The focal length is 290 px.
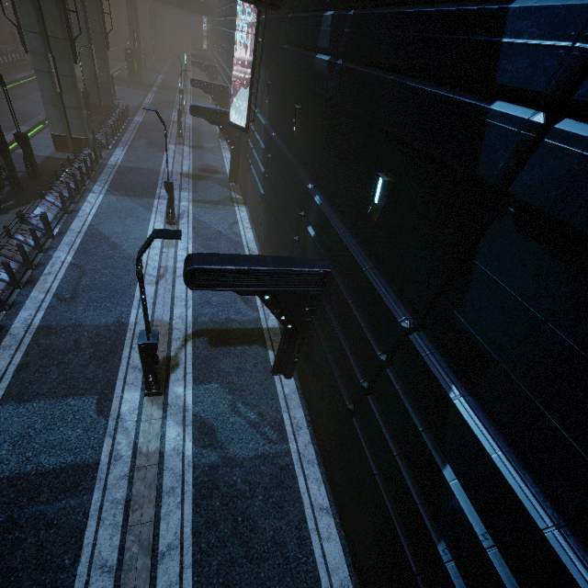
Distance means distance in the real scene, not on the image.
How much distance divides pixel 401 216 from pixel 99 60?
3413 cm

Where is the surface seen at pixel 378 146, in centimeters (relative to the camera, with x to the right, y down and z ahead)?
(176, -305, 609)

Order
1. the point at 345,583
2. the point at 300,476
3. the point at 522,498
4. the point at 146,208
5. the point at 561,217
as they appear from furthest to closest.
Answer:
1. the point at 146,208
2. the point at 300,476
3. the point at 345,583
4. the point at 522,498
5. the point at 561,217

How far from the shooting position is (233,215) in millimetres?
19344

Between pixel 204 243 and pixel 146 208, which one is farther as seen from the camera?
pixel 146 208

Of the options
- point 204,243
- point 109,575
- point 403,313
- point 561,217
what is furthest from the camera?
point 204,243

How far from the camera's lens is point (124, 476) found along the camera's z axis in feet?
24.5

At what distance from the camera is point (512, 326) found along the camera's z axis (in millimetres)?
3553

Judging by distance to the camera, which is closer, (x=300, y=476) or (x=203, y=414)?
(x=300, y=476)

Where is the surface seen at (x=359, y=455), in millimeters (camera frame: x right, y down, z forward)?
(1432, 3516, 6410)

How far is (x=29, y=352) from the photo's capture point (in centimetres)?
938

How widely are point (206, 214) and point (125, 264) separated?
263 inches

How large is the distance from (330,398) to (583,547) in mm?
5651

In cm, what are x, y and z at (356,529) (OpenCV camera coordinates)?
(147, 558, 696)

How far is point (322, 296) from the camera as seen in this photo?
830cm

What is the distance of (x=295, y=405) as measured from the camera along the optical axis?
32.7 feet

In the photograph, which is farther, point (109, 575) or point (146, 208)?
point (146, 208)

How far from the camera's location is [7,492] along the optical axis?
6.75 m

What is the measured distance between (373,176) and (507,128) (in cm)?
304

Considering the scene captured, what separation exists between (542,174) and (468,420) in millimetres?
3051

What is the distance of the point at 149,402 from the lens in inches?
353

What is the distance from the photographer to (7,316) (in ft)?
33.4

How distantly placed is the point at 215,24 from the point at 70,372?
58.0 m
